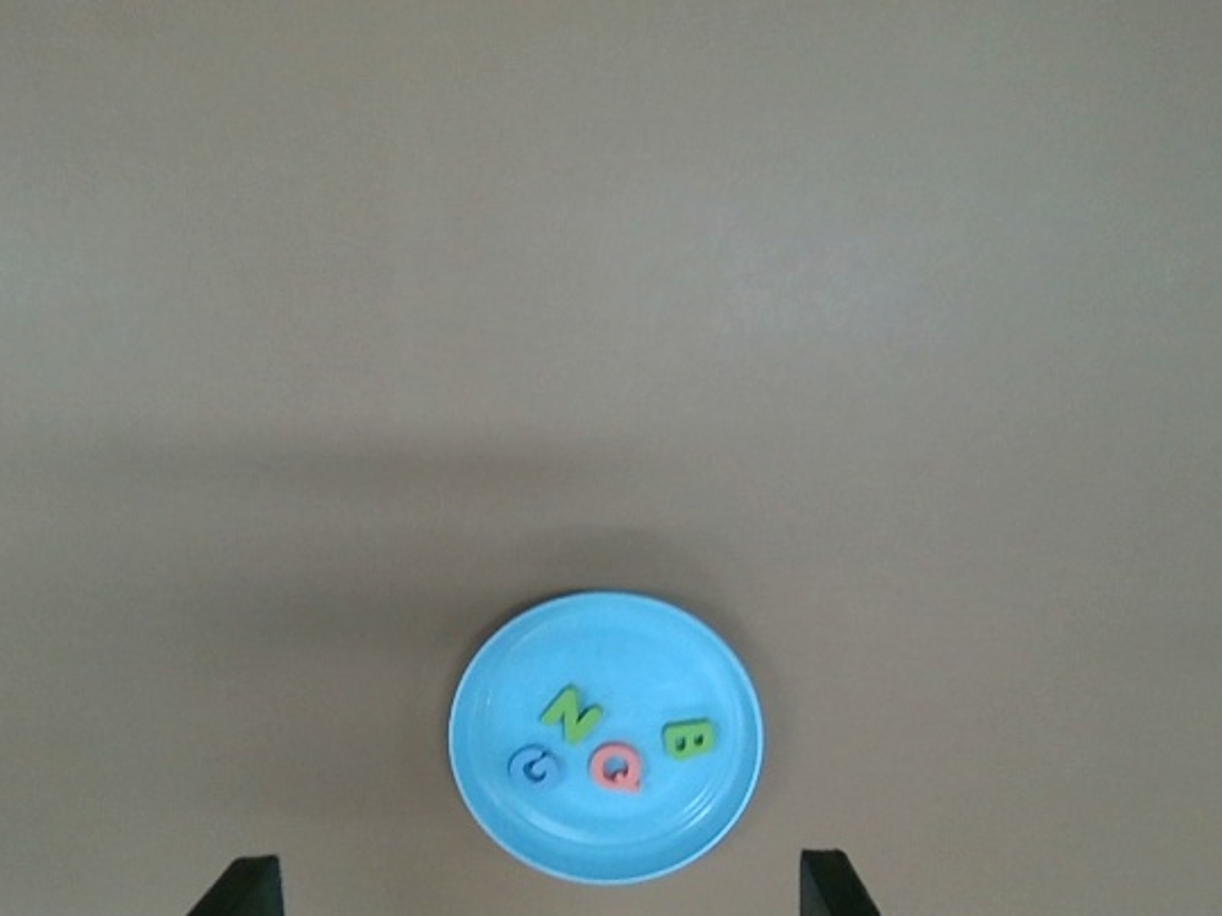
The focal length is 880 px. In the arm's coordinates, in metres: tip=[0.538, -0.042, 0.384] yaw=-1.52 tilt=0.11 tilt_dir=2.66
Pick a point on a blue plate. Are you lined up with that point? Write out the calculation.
Blue plate: pixel (606, 738)
Going straight down, the gripper lands at: (608, 514)
Gap right in the picture ≈ -0.003 m
Gap up in the picture ≈ -0.147 m
Picture right, in the arm's axes = (cos(yaw), sin(yaw)) = (cos(-1.52), sin(-1.52)) = (0.051, -0.999)
Picture up, in the arm's axes = (-sin(yaw), cos(yaw)) = (0.999, 0.051)
Move = gap right × picture right + gap up × picture up = -0.003 × (0.051, -0.999) + (-0.147) × (0.999, 0.051) = (-0.147, -0.004) m
Target = tip + move = (0.538, -0.042) + (-0.147, -0.004) = (0.391, -0.046) m
Length of the move = √((-0.147)² + (-0.004)²) = 0.147 m
Lined up (within 0.02 m)? 0.147 ≥ 0.02, so no
